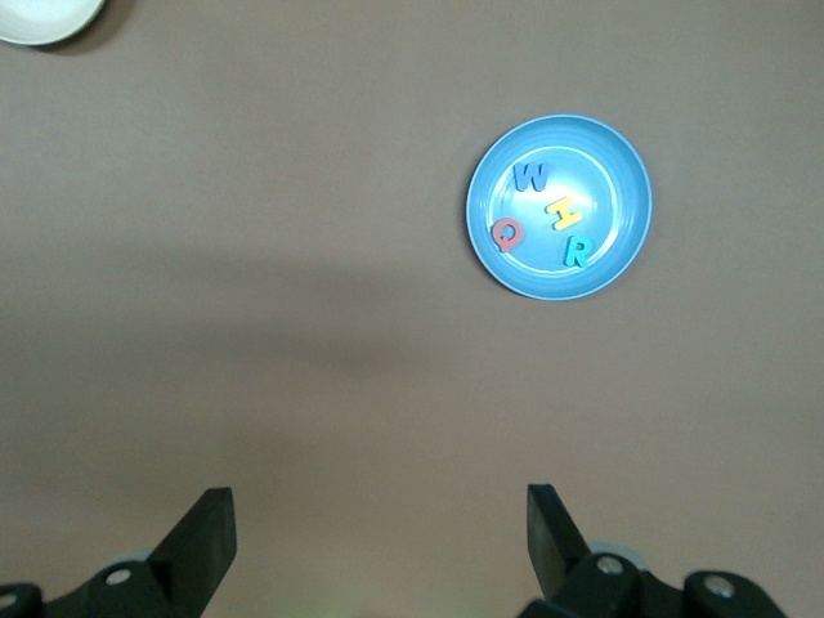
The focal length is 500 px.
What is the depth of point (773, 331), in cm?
57.0
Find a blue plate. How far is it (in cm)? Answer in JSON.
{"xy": [559, 202], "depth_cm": 55.1}
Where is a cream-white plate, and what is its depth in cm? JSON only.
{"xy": [30, 22], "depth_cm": 54.4}
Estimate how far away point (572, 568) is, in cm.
11.1
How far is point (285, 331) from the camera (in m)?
0.599
